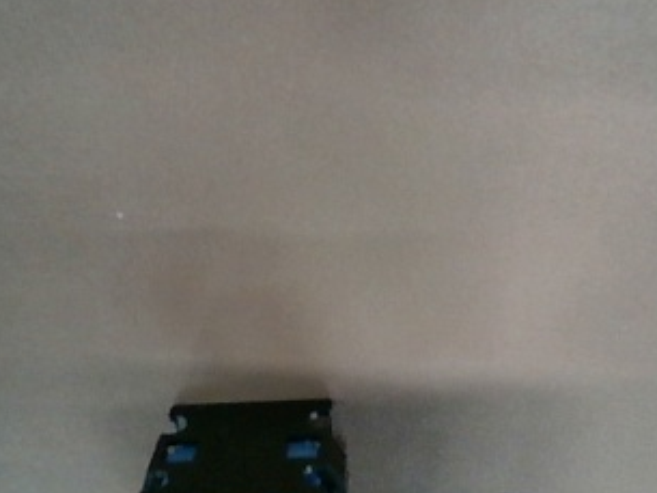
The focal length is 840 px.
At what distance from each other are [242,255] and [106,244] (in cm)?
2.4

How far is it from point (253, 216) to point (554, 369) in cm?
6.4

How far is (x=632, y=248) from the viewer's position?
5.71 inches

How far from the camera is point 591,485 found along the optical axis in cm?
17.1

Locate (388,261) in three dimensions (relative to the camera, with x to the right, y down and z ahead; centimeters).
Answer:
(1.1, 0.3, 14.8)

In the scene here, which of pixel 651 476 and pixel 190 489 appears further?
pixel 651 476

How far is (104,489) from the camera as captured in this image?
176 millimetres

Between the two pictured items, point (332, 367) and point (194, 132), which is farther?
point (332, 367)

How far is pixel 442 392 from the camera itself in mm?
162

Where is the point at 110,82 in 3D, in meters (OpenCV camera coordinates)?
(-0.035, -0.026, 0.134)

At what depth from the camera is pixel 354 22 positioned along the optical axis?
128 mm

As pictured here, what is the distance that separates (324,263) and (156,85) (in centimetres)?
4.2

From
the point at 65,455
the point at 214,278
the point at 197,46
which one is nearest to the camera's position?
the point at 197,46

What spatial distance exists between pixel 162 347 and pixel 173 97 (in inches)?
1.95

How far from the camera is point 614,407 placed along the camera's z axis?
162 mm

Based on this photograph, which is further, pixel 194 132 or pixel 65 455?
pixel 65 455

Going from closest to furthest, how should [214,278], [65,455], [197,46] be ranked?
[197,46]
[214,278]
[65,455]

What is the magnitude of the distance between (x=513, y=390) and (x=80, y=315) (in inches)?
3.26

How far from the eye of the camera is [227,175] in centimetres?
14.1

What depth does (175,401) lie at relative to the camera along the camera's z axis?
0.540 ft

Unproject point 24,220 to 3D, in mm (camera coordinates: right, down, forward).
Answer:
(-53, -5, 146)

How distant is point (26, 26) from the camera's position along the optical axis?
130mm

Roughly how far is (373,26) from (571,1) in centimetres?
3.0
